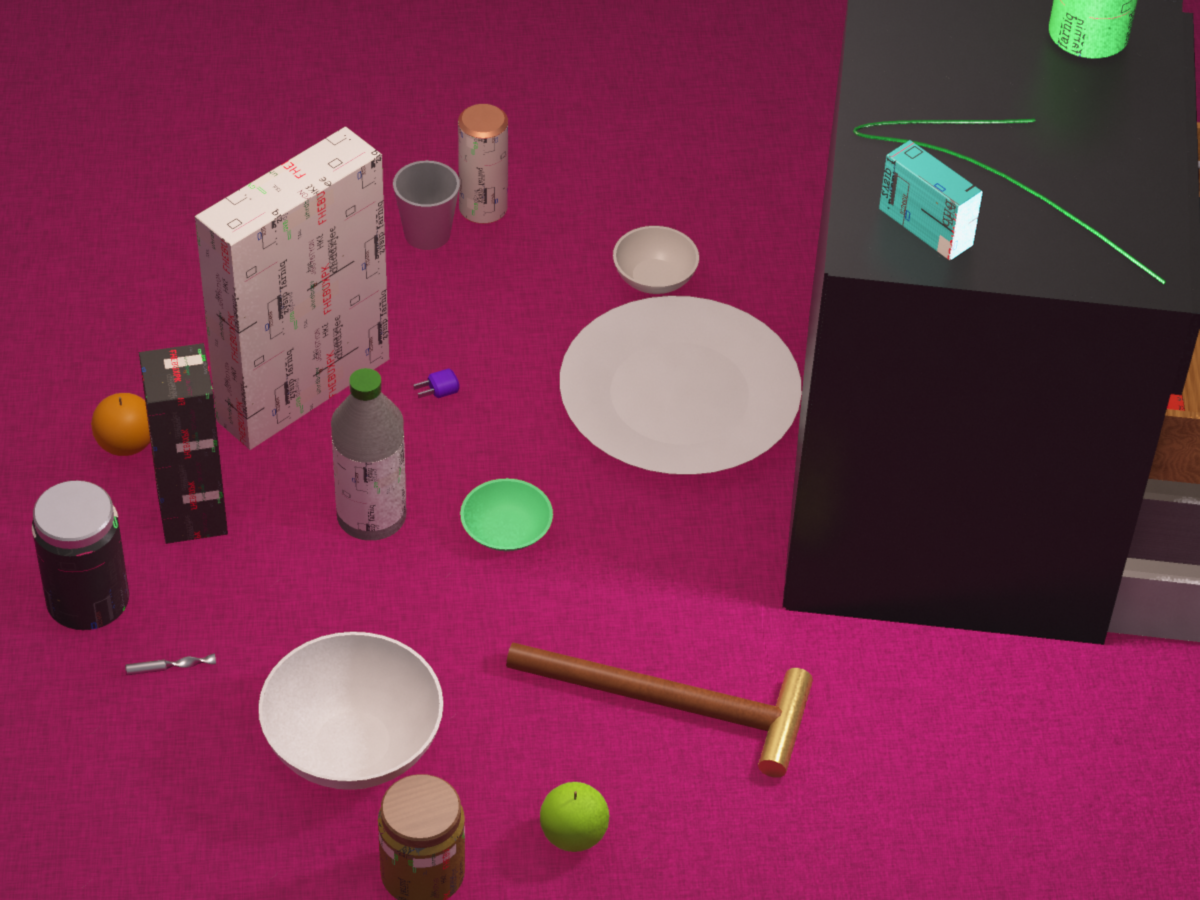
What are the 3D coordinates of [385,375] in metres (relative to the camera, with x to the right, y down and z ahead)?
(-0.222, -0.077, 2.968)

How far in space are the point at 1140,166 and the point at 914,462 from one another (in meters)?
0.332

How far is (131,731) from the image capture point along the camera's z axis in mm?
2661

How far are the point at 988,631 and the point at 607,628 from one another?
36.9 cm

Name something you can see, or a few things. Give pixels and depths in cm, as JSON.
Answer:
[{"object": "box", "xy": [184, 442], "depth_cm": 270.6}, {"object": "bowl", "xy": [506, 514], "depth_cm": 284.3}]

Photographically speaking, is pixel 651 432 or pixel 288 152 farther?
pixel 288 152

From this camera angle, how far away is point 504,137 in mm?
3037

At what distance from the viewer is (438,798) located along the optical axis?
8.180 feet

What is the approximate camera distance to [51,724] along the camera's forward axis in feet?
8.739

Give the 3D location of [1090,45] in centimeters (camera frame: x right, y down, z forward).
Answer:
(44.8, -36.9, 261.2)

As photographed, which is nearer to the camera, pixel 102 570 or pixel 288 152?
pixel 102 570

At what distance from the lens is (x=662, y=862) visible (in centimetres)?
258.3

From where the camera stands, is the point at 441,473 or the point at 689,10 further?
the point at 689,10

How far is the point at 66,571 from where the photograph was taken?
8.738ft

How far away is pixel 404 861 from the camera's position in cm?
248.9

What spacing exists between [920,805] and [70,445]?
93.0 cm

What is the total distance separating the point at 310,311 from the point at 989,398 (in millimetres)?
706

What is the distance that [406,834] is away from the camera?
97.16 inches
